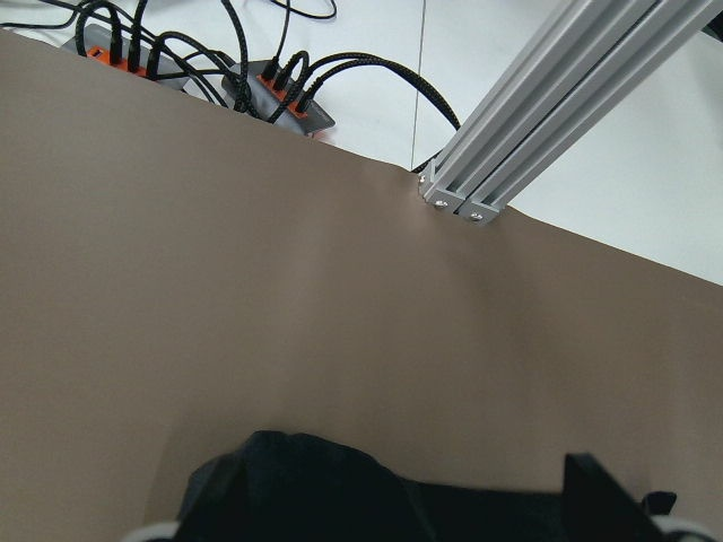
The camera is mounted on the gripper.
**Question:** Compare the depth of pixel (651, 210) and pixel (488, 272). Which is farther?
**Answer:** pixel (651, 210)

**Question:** So how far away from us is pixel (313, 280) in this picture (cm)? A rough figure will do.
**Answer:** 37 cm

**Question:** What's the distance to pixel (592, 22) from the camera position (cm)? A rough figure will do.
**Answer:** 29 cm

**Question:** From this vantage point, how far off is pixel (606, 230) (cm)? A rough figure will do.
**Answer:** 66 cm

**Question:** Please tell me the depth of pixel (215, 111) as seen from the camera. Use cm. A rough figure will do.
**Answer:** 40 cm

**Question:** At what distance from the camera does pixel (165, 195) appear (cm)? A rough figure will do.
**Answer:** 35 cm

**Question:** Distance between pixel (215, 111) and pixel (165, 195) please
Use cm. A rough figure will do.
**Answer:** 9 cm

